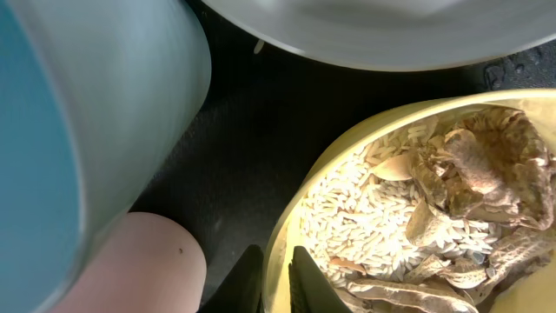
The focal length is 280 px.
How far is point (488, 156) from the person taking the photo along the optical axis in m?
0.104

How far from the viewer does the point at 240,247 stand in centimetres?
14.3

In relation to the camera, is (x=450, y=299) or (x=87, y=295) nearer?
(x=87, y=295)

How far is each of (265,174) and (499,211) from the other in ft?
0.310

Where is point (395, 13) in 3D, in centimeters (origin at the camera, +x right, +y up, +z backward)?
(4.1, 4.9, -9.6)

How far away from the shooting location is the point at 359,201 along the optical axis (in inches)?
4.66

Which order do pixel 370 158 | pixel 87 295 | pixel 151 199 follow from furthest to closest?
pixel 151 199, pixel 370 158, pixel 87 295

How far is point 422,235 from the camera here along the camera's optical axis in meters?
0.117

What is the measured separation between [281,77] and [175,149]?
2.23 inches

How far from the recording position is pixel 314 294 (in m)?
0.062

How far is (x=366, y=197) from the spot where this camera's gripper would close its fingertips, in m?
0.048

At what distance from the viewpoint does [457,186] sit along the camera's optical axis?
0.357 feet

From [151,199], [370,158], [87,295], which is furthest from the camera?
[151,199]

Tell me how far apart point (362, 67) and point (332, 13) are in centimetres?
2.6

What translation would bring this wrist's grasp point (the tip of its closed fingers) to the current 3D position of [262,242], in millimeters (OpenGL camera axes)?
(-6, -8, -46)

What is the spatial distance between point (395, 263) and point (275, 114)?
0.280 ft

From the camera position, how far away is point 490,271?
11.8 centimetres

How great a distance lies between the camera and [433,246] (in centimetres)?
12.1

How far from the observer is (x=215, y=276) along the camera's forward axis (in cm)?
15.3

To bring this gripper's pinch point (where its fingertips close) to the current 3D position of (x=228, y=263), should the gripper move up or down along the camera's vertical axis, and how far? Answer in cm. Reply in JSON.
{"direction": "down", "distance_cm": 2.2}

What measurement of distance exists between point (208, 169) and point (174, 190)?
2.2 centimetres

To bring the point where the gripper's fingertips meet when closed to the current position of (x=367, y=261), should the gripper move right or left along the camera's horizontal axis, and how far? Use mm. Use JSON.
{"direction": "right", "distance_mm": 42}

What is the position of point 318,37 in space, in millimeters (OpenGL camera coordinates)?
(14, 39, -94)

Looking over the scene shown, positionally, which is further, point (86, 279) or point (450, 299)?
point (450, 299)

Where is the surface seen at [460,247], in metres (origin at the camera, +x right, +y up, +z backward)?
(0.078, -0.039, -0.119)

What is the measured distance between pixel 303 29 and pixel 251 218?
0.086 m

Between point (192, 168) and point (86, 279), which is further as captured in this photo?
point (192, 168)
